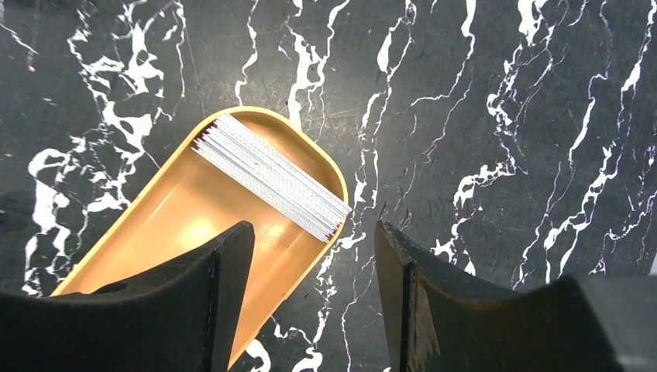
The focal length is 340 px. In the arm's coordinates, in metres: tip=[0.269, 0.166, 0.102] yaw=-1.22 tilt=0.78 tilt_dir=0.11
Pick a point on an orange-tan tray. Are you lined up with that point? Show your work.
Orange-tan tray: at (192, 201)
Where the gripper would land if lowered straight down: (300, 215)
Error right in the picture ≈ -0.062 m
Error up in the picture ≈ 0.001 m
Picture right, in the arm's axes = (cos(yaw), sin(yaw)) = (cos(-1.22), sin(-1.22)) = (0.344, -0.939)
Picture up, in the arm's axes = (-sin(yaw), cos(yaw)) = (0.939, 0.344)
Move = error right · picture right + error up · picture up = -0.062 · (0.344, -0.939) + 0.001 · (0.939, 0.344) = (-0.020, 0.059) m
New position = tip + move = (0.269, 0.166) + (-0.020, 0.059) = (0.249, 0.225) m
Distance to move = √((-0.020)² + 0.059²) = 0.062 m
Lined up (within 0.02 m)? 0.062 ≥ 0.02, so no
